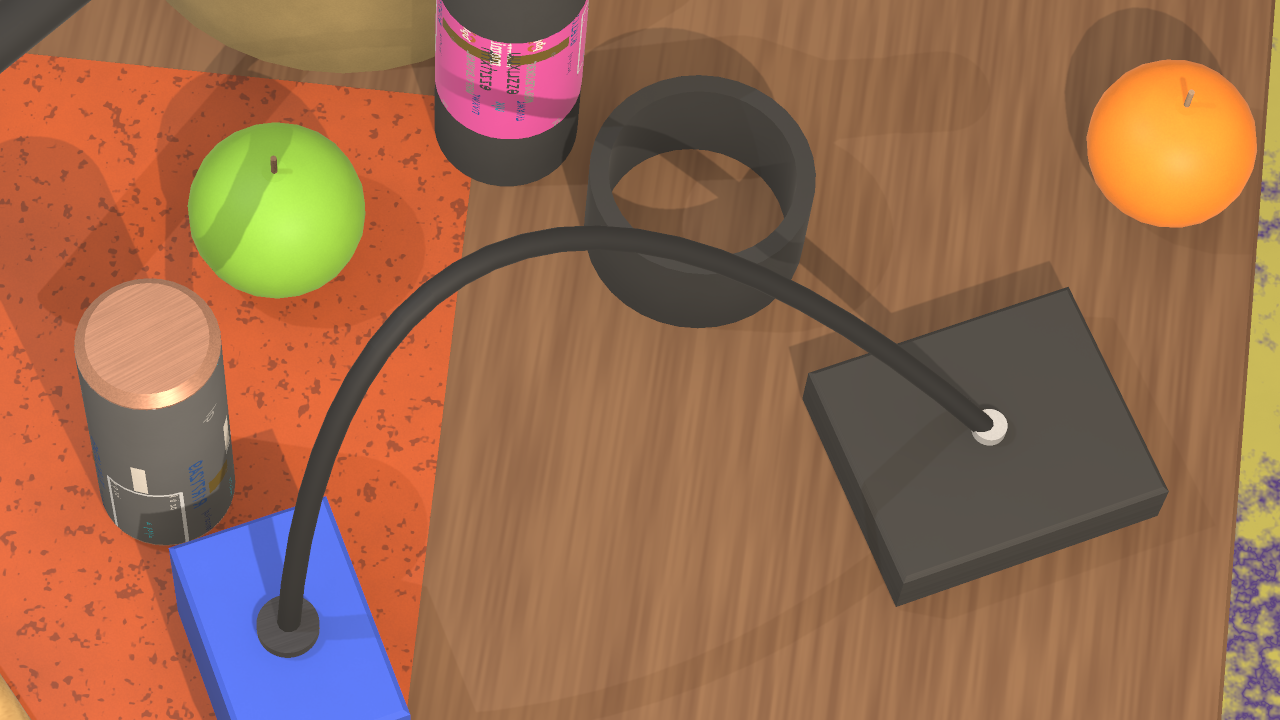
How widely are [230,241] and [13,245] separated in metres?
0.11

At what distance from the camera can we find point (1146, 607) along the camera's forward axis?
1.44 metres

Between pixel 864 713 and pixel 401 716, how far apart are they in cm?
19.3

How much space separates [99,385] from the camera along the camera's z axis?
1307 millimetres

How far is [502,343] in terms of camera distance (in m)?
1.47

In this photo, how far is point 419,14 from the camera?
1.49 meters

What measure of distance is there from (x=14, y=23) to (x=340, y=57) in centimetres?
17.8

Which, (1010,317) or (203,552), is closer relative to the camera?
(203,552)

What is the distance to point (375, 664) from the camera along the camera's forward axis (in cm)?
133.6

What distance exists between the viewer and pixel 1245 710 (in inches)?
92.53

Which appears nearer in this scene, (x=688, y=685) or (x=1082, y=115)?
(x=688, y=685)

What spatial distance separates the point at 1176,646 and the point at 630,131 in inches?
11.88

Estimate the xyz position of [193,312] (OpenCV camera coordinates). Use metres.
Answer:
(-0.163, -0.017, 1.320)

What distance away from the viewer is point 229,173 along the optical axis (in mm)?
1428

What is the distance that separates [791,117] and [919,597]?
0.20 meters

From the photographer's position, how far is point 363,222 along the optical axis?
1.46m

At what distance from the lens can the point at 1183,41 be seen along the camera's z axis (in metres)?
1.55

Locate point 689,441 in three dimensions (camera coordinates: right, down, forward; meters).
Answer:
(0.020, 0.033, 1.457)

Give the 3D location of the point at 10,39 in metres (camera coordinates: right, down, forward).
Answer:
(-0.238, -0.121, 1.370)

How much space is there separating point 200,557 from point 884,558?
0.27 m
